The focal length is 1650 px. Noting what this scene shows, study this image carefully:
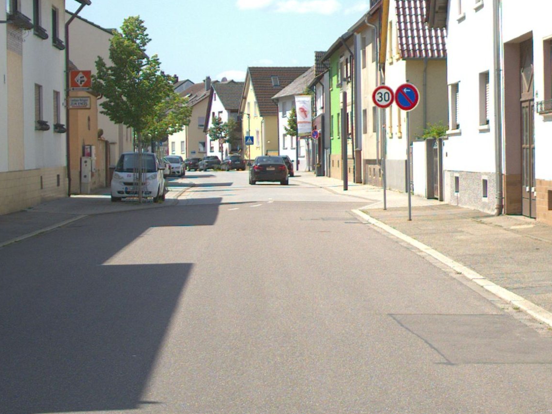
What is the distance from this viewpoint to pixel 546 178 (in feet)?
110

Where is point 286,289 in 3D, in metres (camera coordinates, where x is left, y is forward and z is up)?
(-0.12, 18.14, -0.90)

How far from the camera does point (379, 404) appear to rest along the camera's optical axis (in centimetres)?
1009

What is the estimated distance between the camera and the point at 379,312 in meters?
15.9

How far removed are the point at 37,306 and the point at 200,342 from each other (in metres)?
4.04

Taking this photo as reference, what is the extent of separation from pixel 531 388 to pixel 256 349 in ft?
9.01

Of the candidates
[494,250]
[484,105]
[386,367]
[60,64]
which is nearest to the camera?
[386,367]

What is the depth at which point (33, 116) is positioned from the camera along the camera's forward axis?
4468 cm

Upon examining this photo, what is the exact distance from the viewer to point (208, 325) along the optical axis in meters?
14.5

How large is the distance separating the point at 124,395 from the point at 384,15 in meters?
58.1

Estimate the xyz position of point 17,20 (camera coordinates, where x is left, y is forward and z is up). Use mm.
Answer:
(6459, 41448, 4646)

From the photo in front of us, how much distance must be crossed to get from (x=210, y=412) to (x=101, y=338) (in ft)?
13.4

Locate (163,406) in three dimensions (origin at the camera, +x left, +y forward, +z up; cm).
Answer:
(67, 997, -119)

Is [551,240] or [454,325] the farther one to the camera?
[551,240]

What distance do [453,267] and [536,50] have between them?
1376 centimetres

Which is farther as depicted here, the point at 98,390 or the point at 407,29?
the point at 407,29

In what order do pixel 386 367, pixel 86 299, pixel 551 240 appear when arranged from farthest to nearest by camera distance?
pixel 551 240, pixel 86 299, pixel 386 367

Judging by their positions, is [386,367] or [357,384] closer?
[357,384]

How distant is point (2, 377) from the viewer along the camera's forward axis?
37.6ft

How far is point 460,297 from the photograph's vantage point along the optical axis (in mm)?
17259

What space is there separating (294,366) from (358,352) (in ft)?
3.90

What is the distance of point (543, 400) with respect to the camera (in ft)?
34.0

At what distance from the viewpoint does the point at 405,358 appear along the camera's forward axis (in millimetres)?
12350
